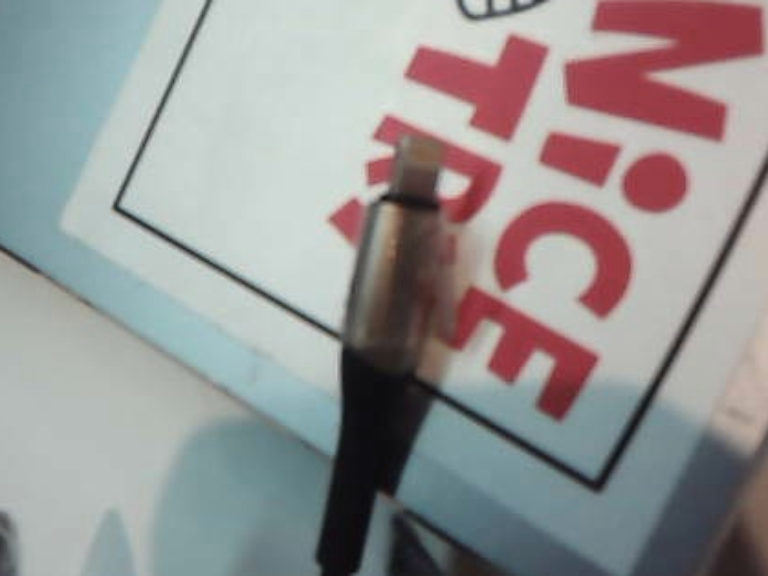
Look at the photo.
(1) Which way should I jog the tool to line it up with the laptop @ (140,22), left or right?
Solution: left
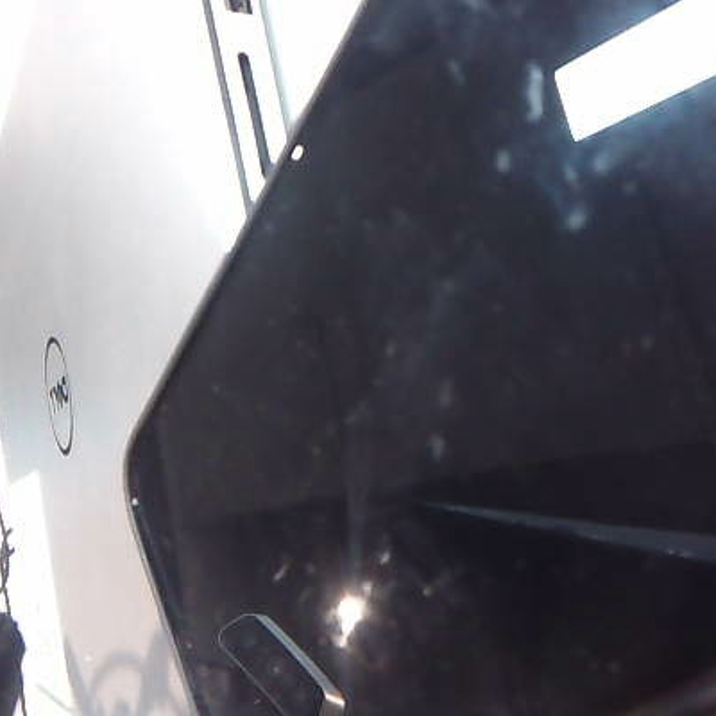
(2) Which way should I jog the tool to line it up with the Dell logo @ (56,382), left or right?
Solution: left
